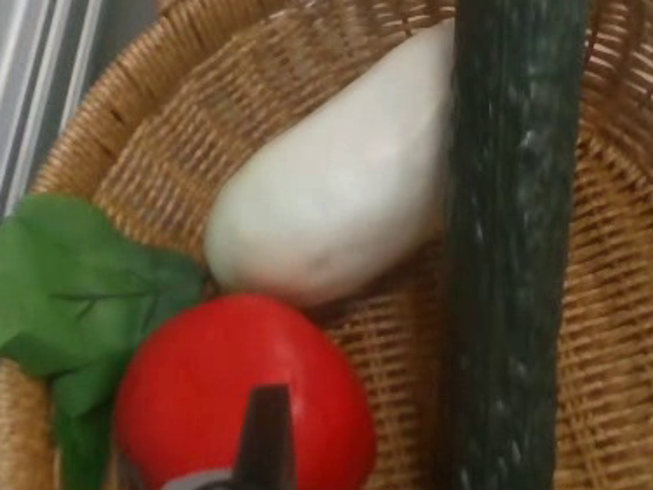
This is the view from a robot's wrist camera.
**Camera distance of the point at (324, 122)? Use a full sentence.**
The estimated depth of the point at (324, 122) from the camera is 34.2 cm.

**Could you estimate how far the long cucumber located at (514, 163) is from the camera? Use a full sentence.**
The estimated depth of the long cucumber located at (514, 163) from the camera is 29.7 cm.

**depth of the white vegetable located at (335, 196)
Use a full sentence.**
As far as I can tell, the white vegetable located at (335, 196) is 33.0 cm from the camera.

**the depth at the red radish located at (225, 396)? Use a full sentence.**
The red radish located at (225, 396) is at a depth of 30.4 cm.

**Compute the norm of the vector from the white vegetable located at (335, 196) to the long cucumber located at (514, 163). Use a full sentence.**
distance from the white vegetable located at (335, 196) to the long cucumber located at (514, 163) is roughly 6.1 cm

